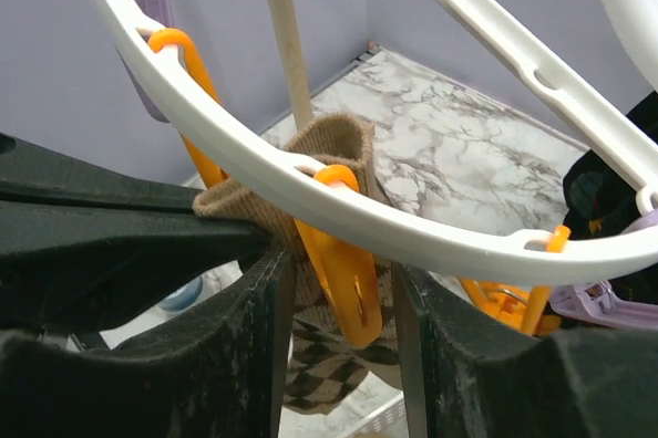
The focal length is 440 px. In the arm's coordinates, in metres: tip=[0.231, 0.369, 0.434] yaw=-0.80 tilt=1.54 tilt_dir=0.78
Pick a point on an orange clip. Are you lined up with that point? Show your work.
Orange clip: at (343, 266)
Where the gripper would land if it went straight down: (340, 260)
Offset right in the image ≈ 0.002 m
Offset up in the image ≈ -0.013 m
Image right, in the arm's axes = (cos(yaw), sin(yaw)) = (cos(-0.80), sin(-0.80)) = (0.697, -0.717)
Image up, in the arm's axes = (-sin(yaw), cos(yaw)) = (0.717, 0.697)
Move = offset right * image right + offset up * image up = 0.002 * (0.697, -0.717) + (-0.013) * (0.717, 0.697) = (-0.008, -0.010) m
Target = tip + move = (0.231, 0.369) + (-0.008, -0.010) = (0.223, 0.359) m
Distance to move = sqrt((-0.008)^2 + (-0.010)^2) = 0.013 m
Lined up (within 0.02 m)? 0.013 < 0.02, so yes
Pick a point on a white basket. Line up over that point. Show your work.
White basket: at (388, 420)
Where the gripper would land if it went straight down: (340, 260)
Offset right in the image ≈ 0.012 m
Offset up in the image ≈ 0.026 m (as if seen from straight overhead; perspective puts the point's pixel below the landing spot)
Image right, in the arm's axes = (cos(yaw), sin(yaw)) = (cos(-0.80), sin(-0.80)) = (0.697, -0.717)
Image up, in the arm's axes = (-sin(yaw), cos(yaw)) = (0.717, 0.697)
Move = offset right * image right + offset up * image up = 0.012 * (0.697, -0.717) + 0.026 * (0.717, 0.697) = (0.027, 0.010) m
Target = tip + move = (0.231, 0.369) + (0.027, 0.010) = (0.258, 0.379) m
Distance to move = sqrt(0.027^2 + 0.010^2) = 0.029 m
Already lined up (within 0.02 m)? 0.029 >= 0.02, so no
